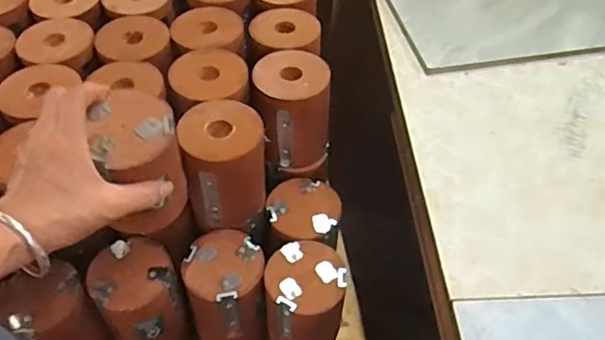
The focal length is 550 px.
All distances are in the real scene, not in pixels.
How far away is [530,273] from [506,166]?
0.120m

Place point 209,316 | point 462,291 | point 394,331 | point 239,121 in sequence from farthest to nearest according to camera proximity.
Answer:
point 394,331, point 209,316, point 239,121, point 462,291

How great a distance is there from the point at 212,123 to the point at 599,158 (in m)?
0.382

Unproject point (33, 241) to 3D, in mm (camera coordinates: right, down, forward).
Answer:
(-179, 47, 364)

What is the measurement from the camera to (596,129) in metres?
0.568

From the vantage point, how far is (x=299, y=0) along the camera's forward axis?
0.657 meters

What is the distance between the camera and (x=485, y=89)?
1.992 feet

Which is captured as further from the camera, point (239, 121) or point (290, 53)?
point (290, 53)

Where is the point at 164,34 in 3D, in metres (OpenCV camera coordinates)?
(-0.153, -0.151, 0.607)

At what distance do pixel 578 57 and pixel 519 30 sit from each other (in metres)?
0.075

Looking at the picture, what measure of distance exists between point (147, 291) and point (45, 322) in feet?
0.295

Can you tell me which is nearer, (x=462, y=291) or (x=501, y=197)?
(x=462, y=291)

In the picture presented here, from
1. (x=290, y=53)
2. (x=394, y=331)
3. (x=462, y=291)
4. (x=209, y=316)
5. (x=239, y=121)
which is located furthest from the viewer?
(x=394, y=331)

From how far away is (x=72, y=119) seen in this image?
38.6 cm

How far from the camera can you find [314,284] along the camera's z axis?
513 millimetres

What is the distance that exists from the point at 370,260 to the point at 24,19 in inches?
30.07

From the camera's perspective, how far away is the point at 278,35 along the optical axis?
0.619m

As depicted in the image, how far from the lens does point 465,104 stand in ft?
1.940

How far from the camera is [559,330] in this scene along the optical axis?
0.427 m

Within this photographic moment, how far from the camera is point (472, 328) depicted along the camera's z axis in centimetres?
42.5

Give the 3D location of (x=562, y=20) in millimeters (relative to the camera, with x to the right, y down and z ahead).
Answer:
(326, -187, 684)

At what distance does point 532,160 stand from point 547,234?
91 millimetres

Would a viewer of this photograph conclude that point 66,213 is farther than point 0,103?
No
